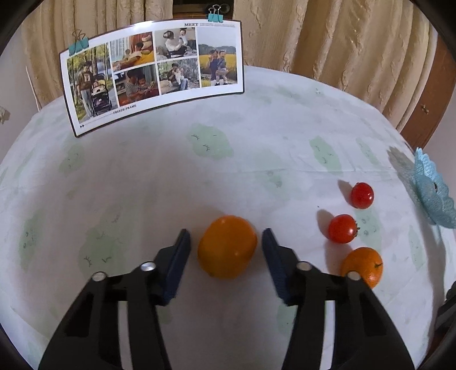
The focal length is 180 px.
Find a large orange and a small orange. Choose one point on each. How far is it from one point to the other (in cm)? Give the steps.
Large orange: pixel (227, 247), depth ≈ 10.1 cm
Small orange: pixel (366, 263), depth ≈ 9.0 cm
Difference in the image plane ≈ 10.6 cm
Depth difference = 10.1 − 9.0 = 1.1 cm
Straight-line distance = √(difference in the image plane² + depth difference²) = √(10.6² + 1.1²) = 10.7 cm
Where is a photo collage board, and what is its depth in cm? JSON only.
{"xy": [154, 74], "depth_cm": 19.8}
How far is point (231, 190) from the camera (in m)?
0.15
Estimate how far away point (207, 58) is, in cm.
21.9
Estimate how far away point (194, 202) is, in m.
0.14
